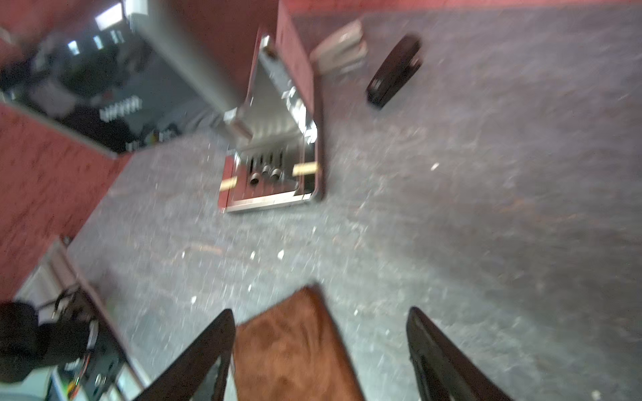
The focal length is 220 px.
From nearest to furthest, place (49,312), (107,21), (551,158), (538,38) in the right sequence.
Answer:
1. (107,21)
2. (551,158)
3. (538,38)
4. (49,312)

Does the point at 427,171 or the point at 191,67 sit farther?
the point at 427,171

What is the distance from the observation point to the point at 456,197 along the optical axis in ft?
0.914

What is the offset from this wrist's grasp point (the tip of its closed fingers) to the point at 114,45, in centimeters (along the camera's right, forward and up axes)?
(-12.3, 4.0, 13.6)

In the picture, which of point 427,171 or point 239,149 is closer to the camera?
point 427,171

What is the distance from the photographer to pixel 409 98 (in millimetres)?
352

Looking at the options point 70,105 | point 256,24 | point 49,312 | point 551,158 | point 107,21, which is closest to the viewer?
point 107,21

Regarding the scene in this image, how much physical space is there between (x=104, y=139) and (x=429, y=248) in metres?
0.350

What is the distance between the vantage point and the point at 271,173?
348mm

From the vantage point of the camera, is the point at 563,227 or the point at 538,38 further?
the point at 538,38

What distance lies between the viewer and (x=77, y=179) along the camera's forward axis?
54.4cm

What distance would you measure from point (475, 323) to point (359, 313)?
0.388ft

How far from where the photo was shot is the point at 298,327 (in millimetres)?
276

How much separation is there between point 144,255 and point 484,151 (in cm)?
58.4

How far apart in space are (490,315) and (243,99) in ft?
0.999

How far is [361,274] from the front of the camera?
11.19 inches

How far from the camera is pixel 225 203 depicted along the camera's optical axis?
0.355 meters

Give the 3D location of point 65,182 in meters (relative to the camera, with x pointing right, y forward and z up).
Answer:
(-0.593, 0.529, 0.030)

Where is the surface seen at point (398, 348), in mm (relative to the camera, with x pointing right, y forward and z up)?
(89, 245, -154)

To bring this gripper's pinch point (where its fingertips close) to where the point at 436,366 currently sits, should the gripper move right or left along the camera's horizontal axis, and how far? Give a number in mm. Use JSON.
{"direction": "right", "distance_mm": 39}

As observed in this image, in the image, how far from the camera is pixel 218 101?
17.4cm

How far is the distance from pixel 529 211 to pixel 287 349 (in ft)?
1.032

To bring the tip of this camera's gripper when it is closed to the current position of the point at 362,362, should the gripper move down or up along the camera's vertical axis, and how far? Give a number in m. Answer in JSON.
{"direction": "down", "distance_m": 0.122}

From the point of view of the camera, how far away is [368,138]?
0.352m

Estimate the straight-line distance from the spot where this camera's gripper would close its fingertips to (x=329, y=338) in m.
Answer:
0.198

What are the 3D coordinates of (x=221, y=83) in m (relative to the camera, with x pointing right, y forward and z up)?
(-0.071, 0.167, 0.078)

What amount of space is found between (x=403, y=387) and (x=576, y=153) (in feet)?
1.005
